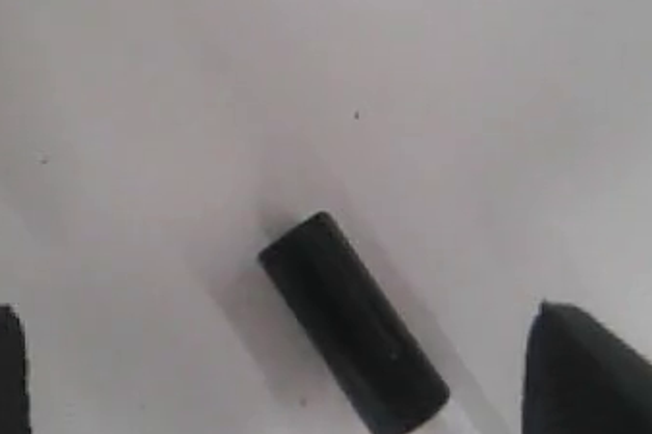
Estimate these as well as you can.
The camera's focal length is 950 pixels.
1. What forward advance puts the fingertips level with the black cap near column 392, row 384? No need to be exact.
28 mm
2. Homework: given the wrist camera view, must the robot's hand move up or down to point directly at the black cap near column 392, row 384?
down
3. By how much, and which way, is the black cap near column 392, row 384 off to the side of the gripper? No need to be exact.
right: 19 mm
